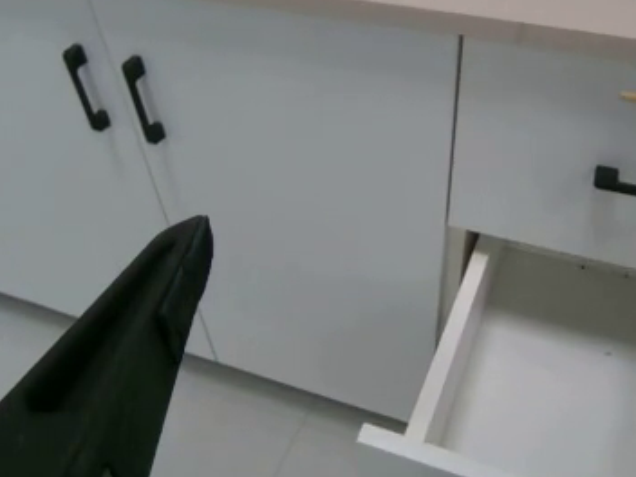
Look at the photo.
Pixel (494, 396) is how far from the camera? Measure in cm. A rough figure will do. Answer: 66 cm
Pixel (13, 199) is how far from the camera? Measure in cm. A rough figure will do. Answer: 94 cm
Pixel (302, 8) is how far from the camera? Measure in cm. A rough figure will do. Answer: 52 cm
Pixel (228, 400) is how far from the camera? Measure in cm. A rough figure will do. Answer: 106 cm
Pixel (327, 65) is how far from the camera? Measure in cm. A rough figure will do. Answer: 56 cm
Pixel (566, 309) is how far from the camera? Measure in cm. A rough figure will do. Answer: 73 cm
